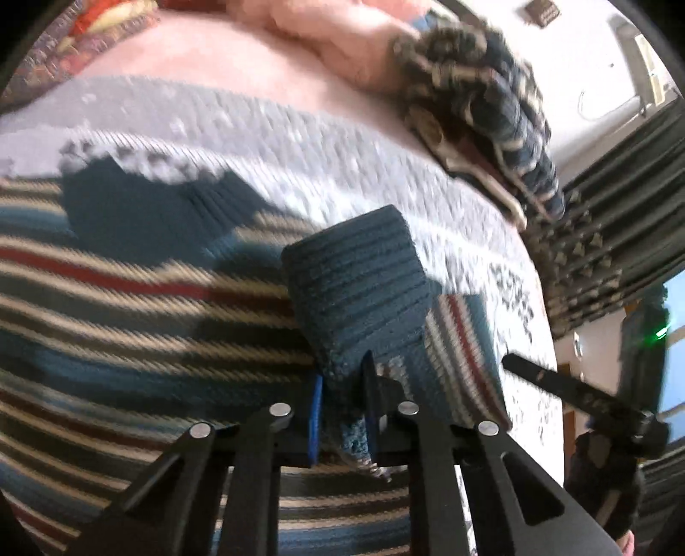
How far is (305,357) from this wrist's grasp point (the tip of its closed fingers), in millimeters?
49

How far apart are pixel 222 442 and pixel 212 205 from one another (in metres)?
0.166

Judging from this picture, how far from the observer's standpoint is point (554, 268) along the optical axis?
1693 mm

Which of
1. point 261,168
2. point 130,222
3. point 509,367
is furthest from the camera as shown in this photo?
point 261,168

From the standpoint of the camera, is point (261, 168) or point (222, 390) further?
point (261, 168)

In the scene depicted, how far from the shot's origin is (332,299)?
12.1 cm

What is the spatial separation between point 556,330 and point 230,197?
229.5 centimetres

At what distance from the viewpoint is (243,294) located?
0.167m

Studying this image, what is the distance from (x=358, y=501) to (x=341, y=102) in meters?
0.540

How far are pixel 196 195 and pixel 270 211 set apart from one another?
6.2 cm

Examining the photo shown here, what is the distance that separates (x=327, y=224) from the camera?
243mm

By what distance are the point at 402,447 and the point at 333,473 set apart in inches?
4.56

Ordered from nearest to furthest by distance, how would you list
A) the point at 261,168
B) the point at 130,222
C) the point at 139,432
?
the point at 139,432, the point at 130,222, the point at 261,168

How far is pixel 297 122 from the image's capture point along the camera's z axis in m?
0.287

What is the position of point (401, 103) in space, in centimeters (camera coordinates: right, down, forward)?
(14.1, -44.2, 49.3)

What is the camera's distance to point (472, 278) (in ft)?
1.103

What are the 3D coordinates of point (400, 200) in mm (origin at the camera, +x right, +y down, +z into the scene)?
(74, -114, 313)

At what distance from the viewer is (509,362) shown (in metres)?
0.175

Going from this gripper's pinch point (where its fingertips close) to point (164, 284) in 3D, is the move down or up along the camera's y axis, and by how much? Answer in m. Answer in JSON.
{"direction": "up", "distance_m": 0.039}

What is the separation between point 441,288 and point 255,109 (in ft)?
1.045

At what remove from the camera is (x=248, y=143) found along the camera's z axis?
0.237 metres

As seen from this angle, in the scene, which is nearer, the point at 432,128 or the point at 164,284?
the point at 164,284

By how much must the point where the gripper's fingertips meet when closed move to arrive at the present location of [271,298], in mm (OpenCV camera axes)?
(-48, -30, 45)

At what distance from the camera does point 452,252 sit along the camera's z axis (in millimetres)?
330

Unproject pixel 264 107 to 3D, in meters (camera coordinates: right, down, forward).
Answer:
(-0.102, -0.242, 0.273)

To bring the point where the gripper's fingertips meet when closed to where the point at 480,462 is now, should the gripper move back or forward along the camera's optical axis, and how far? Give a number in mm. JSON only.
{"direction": "back", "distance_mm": 79}

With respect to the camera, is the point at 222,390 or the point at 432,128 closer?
the point at 222,390
